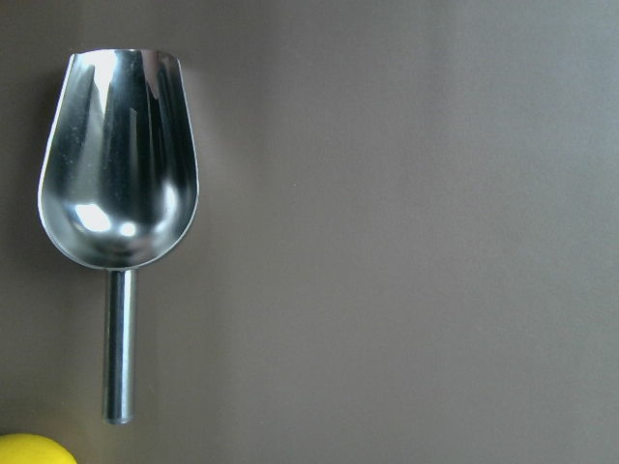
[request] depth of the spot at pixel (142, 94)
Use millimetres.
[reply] Close to 292 mm.
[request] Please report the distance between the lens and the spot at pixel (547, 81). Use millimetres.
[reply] Roughly 311 mm.
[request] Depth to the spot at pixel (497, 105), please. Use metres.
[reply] Somewhere near 0.312 m.
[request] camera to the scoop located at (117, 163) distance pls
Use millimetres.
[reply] It's 288 mm away.
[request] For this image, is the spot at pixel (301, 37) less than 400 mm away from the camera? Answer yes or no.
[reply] yes
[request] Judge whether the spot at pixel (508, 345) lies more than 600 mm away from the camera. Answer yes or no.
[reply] no
